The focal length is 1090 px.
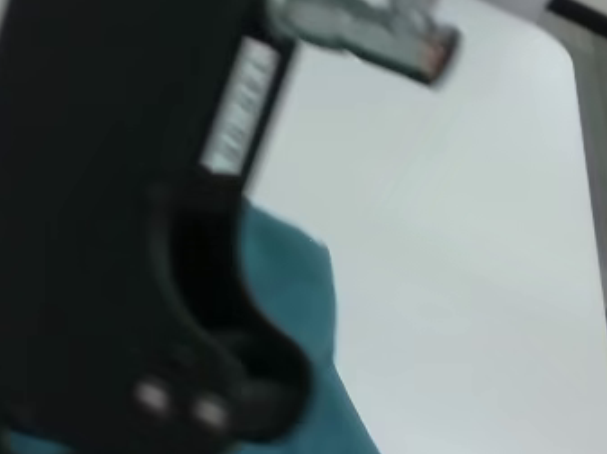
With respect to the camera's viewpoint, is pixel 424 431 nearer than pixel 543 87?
Yes

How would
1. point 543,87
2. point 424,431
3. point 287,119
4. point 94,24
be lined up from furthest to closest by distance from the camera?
point 543,87 > point 287,119 > point 424,431 > point 94,24

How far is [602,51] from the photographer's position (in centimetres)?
257.8

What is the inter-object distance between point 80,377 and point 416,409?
232 mm

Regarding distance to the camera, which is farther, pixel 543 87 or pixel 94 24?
pixel 543 87

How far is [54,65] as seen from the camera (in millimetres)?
159

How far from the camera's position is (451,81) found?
0.582 meters

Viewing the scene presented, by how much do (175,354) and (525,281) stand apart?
33.0 cm

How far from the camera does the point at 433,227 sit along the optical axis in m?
0.472

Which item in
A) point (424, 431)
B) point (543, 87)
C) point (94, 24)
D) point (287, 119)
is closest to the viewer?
point (94, 24)

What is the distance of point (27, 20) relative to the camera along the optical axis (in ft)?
0.523

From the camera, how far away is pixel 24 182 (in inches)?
6.46

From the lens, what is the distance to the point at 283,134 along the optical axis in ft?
1.559

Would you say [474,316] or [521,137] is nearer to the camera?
[474,316]

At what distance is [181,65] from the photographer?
0.152m

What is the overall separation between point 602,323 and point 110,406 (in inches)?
13.54

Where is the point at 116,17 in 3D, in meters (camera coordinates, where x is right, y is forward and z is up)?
(-0.027, 0.154, 0.030)

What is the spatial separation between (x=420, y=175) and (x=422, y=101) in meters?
0.067

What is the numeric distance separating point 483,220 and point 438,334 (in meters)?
0.090

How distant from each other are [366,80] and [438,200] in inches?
3.42

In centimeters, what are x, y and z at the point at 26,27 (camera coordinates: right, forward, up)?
(-4.1, 16.0, 3.0)

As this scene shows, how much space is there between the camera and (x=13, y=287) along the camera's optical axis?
0.551 ft

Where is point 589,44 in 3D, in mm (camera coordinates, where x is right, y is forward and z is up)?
(658, 2586, 423)
